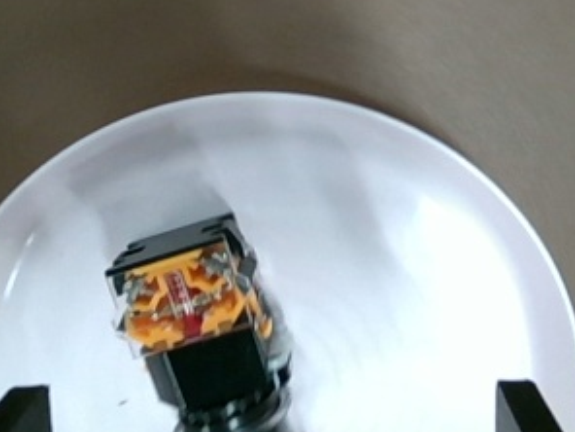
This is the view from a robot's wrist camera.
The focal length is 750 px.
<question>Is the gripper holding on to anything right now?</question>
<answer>No, nothing</answer>
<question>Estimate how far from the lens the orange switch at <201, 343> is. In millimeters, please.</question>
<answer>about 202mm</answer>
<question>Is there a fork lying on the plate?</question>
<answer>No, there is no fork in view on the plate.</answer>
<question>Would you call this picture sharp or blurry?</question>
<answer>Blurry</answer>
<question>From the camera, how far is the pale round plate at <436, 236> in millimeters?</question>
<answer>about 218mm</answer>
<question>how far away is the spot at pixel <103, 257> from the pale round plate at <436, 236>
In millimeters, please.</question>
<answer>about 95mm</answer>
